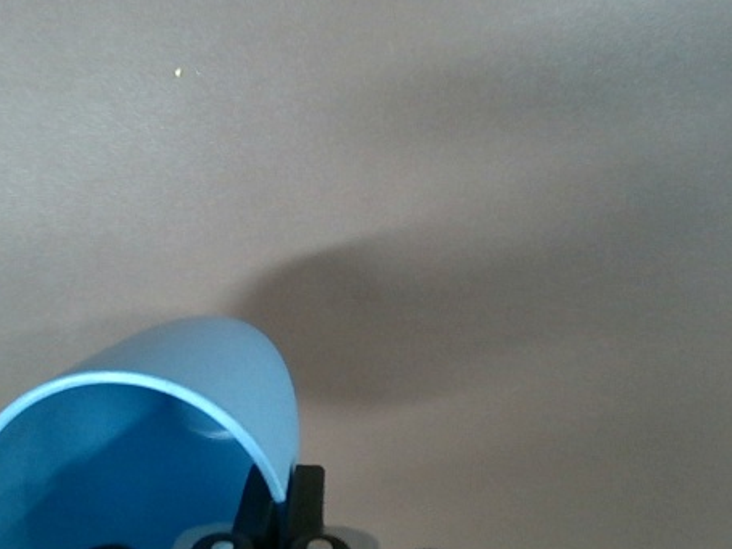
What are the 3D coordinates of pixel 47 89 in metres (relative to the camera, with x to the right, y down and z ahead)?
(-0.132, -0.077, 0.251)

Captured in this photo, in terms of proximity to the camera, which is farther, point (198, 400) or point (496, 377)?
point (496, 377)

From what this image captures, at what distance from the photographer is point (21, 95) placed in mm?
251

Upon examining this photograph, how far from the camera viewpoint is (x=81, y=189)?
10.31 inches

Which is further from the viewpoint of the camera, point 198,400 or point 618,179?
point 618,179

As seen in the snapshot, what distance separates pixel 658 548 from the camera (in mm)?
321

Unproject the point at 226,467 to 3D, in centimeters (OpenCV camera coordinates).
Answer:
(-5.2, 7.2, 22.8)

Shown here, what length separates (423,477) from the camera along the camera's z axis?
1.000ft

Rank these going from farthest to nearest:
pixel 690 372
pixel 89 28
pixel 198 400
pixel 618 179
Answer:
pixel 690 372
pixel 618 179
pixel 89 28
pixel 198 400

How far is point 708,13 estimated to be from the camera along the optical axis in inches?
10.19

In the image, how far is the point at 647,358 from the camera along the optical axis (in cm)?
29.5

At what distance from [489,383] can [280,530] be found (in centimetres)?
17.5

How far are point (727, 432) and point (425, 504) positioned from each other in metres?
0.15

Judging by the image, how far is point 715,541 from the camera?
321 millimetres

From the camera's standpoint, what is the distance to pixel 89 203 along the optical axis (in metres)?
0.26

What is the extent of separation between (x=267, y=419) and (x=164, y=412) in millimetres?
96

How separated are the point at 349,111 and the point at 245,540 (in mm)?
185

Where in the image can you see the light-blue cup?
[129,453]
